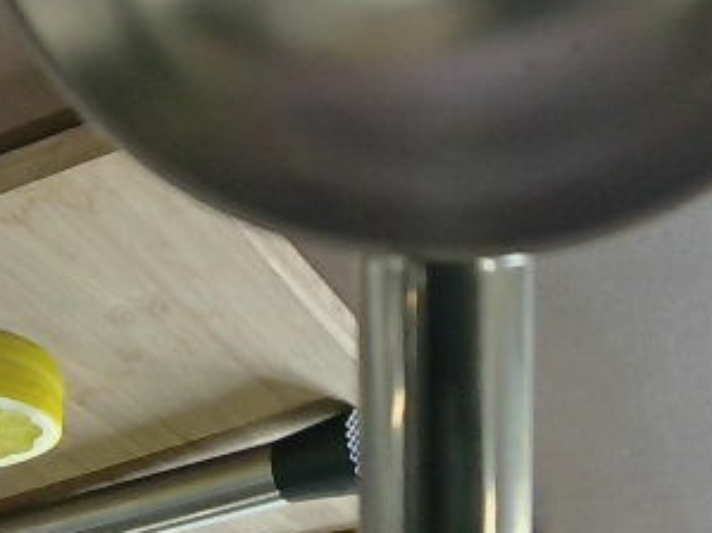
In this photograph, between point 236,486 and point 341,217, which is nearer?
point 341,217

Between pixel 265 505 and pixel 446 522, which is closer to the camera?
pixel 446 522

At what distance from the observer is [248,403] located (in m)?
0.42

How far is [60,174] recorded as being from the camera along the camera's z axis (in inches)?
11.93

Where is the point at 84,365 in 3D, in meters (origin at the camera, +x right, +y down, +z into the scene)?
(-0.095, 0.034, 0.387)

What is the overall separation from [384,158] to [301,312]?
0.27 meters

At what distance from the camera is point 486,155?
0.11 metres

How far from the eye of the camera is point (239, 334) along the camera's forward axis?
382 millimetres

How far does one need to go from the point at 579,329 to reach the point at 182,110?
1.105ft

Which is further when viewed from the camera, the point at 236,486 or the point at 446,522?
the point at 236,486

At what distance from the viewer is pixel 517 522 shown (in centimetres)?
10.8

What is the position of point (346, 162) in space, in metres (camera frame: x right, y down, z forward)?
(-0.001, -0.011, 0.111)

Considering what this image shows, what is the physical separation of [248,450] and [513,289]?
34.2cm

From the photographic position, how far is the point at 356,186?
11.2cm

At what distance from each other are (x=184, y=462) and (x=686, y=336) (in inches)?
8.22

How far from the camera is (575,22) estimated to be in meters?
0.11

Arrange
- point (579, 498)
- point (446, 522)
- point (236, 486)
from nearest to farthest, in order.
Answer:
point (446, 522) → point (236, 486) → point (579, 498)

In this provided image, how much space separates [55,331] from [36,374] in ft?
0.05

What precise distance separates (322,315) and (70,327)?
8.5cm

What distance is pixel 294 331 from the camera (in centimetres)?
38.4

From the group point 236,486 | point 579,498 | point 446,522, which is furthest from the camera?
point 579,498

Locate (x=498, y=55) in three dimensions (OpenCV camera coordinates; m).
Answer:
(0.014, -0.021, 0.111)

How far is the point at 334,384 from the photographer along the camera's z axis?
41.8cm
